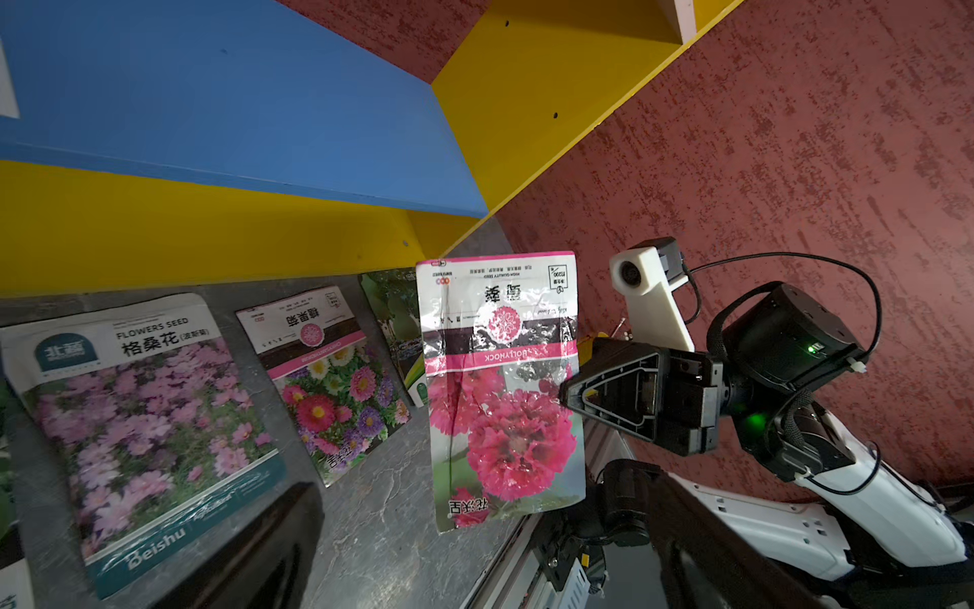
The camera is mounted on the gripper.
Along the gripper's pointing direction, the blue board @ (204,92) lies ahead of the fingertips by 198 mm.
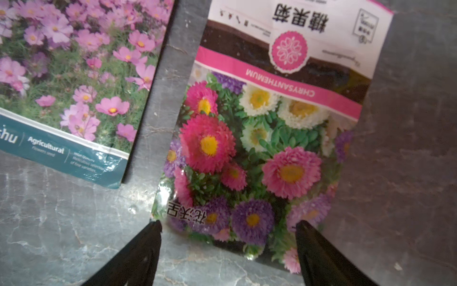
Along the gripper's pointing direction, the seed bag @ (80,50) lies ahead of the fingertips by 49 mm.
